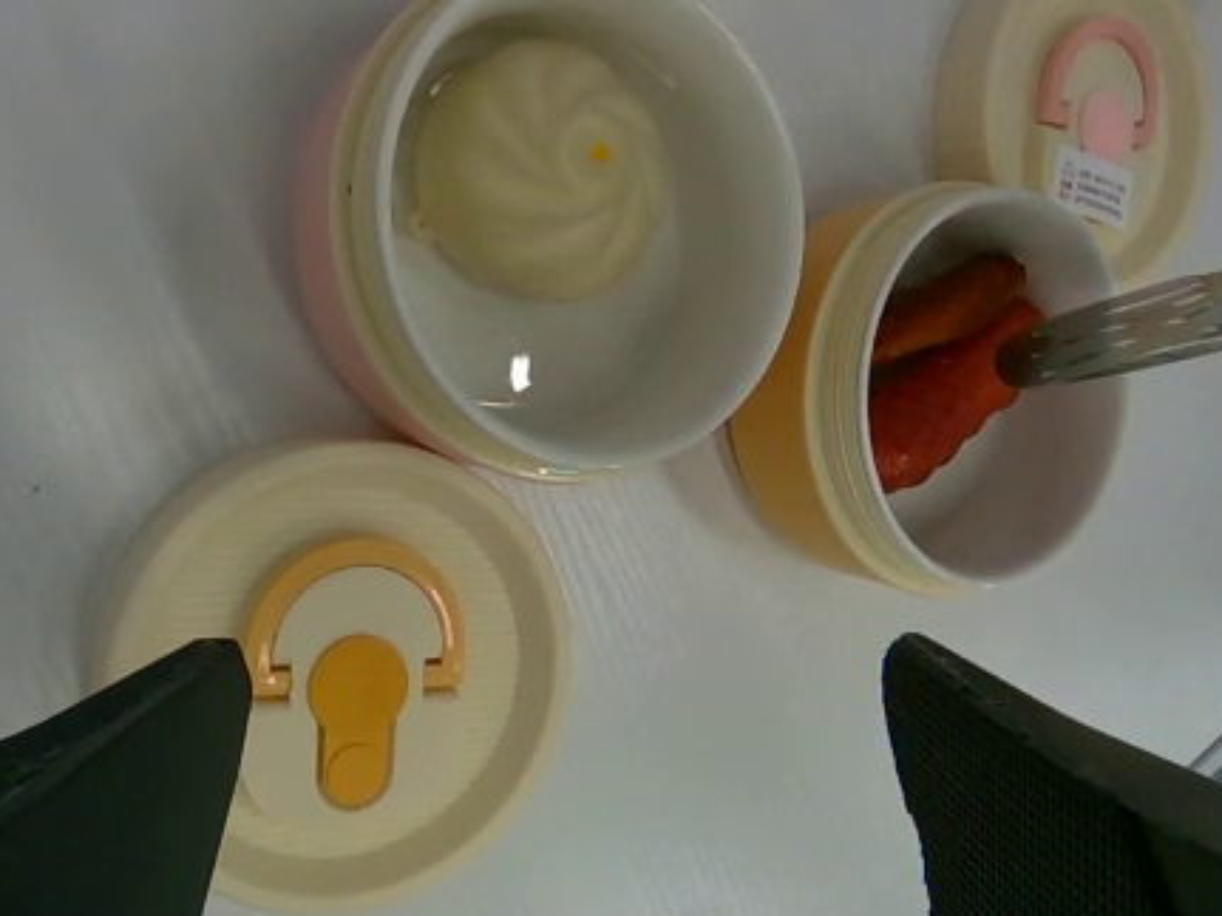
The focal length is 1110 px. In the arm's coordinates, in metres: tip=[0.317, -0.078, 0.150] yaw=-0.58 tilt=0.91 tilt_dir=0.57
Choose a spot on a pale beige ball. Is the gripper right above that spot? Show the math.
Pale beige ball: at (534, 131)
Going straight down, the gripper lands at: (319, 575)
Error right in the picture ≈ 0.038 m
Error up in the picture ≈ 0.097 m
Picture right, in the arm's axes = (cos(yaw), sin(yaw)) = (cos(-0.58), sin(-0.58)) = (0.836, -0.548)
Picture up, in the arm's axes = (-sin(yaw), cos(yaw)) = (0.548, 0.836)
Move = error right * picture right + error up * picture up = 0.038 * (0.836, -0.548) + 0.097 * (0.548, 0.836) = (0.085, 0.060) m
Target = tip + move = (0.317, -0.078) + (0.085, 0.060) = (0.402, -0.018) m
Distance to move = sqrt(0.085^2 + 0.060^2) = 0.104 m
Lined up (within 0.02 m)? 0.104 >= 0.02, so no
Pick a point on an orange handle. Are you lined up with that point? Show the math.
Orange handle: at (392, 554)
Going straight down, the gripper lands at: (319, 575)
Error right in the picture ≈ 0.018 m
Error up in the picture ≈ 0.004 m
Picture right, in the arm's axes = (cos(yaw), sin(yaw)) = (cos(-0.58), sin(-0.58)) = (0.836, -0.548)
Picture up, in the arm's axes = (-sin(yaw), cos(yaw)) = (0.548, 0.836)
Move = error right * picture right + error up * picture up = 0.018 * (0.836, -0.548) + 0.004 * (0.548, 0.836) = (0.017, -0.007) m
Target = tip + move = (0.317, -0.078) + (0.017, -0.007) = (0.334, -0.085) m
Distance to move = sqrt(0.017^2 + (-0.007)^2) = 0.018 m
Lined up (within 0.02 m)? 0.018 < 0.02, so yes
